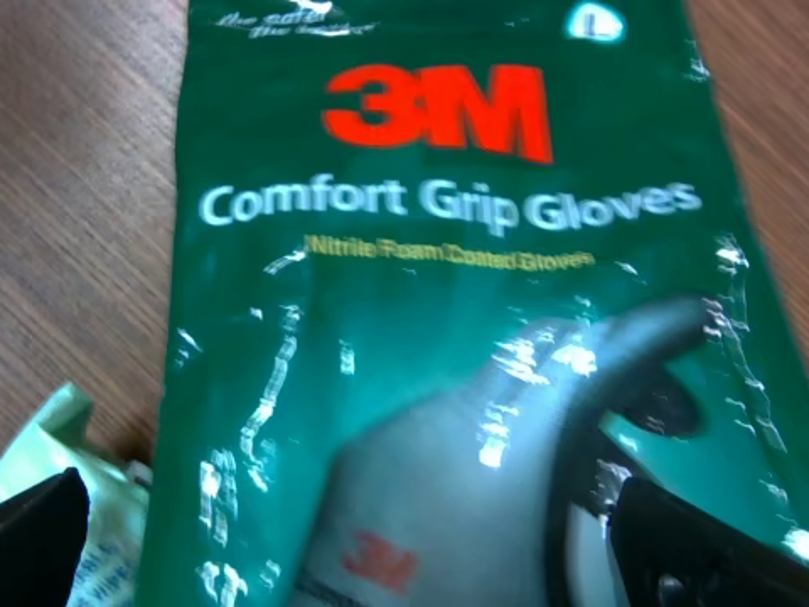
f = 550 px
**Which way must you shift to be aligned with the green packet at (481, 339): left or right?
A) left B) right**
B)

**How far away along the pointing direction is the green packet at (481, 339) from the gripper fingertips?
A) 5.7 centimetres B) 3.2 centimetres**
B)

